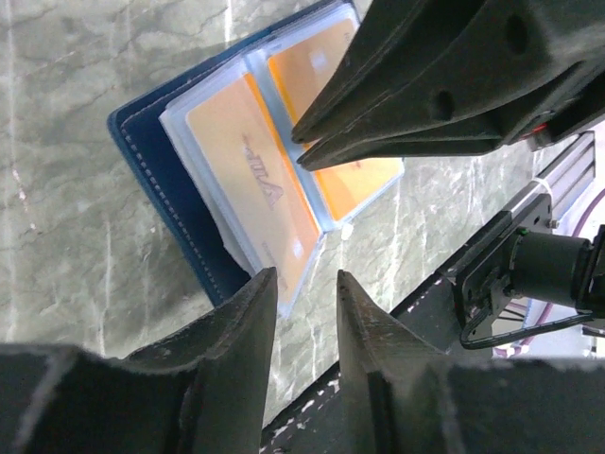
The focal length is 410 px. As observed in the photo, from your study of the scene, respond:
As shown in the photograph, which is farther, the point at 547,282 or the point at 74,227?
the point at 547,282

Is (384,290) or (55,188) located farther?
(384,290)

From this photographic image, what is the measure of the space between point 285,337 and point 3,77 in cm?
16.1

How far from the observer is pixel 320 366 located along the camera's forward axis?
9.41 inches

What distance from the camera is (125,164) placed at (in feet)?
0.515

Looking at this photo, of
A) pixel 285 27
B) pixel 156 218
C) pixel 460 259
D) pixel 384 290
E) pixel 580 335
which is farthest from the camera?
pixel 580 335

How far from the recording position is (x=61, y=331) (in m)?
0.150

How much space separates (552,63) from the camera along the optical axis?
7.3cm

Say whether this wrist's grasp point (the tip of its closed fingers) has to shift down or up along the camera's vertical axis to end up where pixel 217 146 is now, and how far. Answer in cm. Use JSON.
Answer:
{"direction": "up", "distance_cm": 4.8}

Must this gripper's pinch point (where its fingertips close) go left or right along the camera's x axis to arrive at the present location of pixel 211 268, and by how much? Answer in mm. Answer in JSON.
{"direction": "left", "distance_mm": 36}

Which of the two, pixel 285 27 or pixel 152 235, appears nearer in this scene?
pixel 152 235

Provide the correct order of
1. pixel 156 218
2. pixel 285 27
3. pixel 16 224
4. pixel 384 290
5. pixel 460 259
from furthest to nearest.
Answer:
pixel 460 259 > pixel 384 290 > pixel 285 27 > pixel 156 218 > pixel 16 224

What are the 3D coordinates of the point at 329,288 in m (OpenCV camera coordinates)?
(0.016, 0.036, 0.236)

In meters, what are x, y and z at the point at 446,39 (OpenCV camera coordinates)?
(0.045, -0.058, 0.124)

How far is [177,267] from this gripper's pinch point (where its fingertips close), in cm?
6.0

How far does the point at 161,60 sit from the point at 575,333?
0.676m

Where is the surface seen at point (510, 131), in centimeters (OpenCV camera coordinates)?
(6.9, -3.1, 13.1)

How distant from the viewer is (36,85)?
13.7cm

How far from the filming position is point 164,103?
0.145 meters

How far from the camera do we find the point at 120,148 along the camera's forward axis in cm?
13.8

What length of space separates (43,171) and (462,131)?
0.469 feet

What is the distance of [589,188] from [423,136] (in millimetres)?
549

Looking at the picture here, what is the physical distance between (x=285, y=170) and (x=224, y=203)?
0.039 m

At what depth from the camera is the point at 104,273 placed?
157 millimetres

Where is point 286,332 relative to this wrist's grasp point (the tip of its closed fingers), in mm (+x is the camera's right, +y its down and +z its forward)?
(-10, 38, 69)

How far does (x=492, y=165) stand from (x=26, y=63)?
0.338 metres

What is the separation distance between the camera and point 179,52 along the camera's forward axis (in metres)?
0.165
